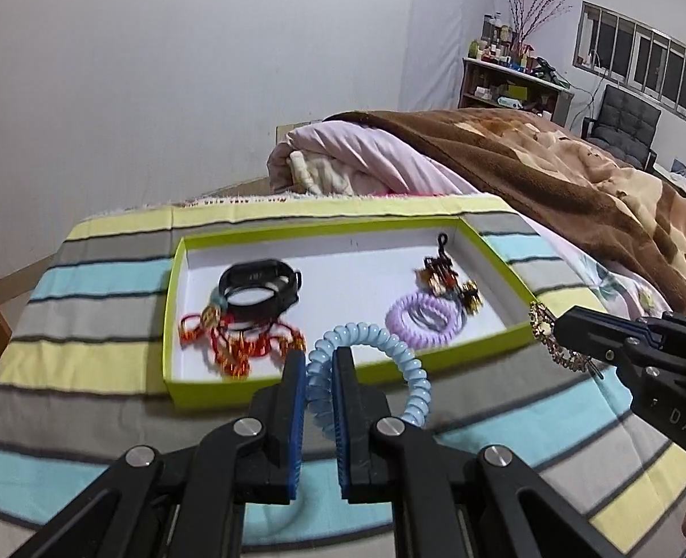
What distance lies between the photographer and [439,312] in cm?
27.9

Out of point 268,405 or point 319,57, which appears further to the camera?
point 319,57

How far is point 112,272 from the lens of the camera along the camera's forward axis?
0.917ft

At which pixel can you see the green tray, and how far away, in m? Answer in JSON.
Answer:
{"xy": [231, 394], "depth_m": 0.190}

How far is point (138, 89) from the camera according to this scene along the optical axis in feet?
2.85

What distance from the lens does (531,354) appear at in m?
0.26

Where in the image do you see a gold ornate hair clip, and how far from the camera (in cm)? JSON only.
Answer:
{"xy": [544, 333], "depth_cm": 17.0}

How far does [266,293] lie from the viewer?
28.3 centimetres

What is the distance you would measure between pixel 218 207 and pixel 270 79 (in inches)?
42.06

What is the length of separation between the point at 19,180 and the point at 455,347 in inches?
48.67

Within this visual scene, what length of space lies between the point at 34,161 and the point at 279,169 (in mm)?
822

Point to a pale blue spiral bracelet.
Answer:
(368,366)

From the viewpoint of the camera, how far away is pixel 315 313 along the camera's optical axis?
274mm

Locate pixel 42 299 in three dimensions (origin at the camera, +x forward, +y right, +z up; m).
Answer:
(0.238, -0.278, -0.022)

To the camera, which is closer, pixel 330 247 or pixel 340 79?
pixel 330 247

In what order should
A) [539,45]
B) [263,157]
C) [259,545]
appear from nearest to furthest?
[259,545]
[263,157]
[539,45]

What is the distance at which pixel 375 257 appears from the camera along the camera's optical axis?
1.106ft

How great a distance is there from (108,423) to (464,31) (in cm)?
256.4

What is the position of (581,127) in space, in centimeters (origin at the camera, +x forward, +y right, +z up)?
(186.1, 168.8, 102.0)

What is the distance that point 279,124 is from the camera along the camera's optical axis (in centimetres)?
133.4
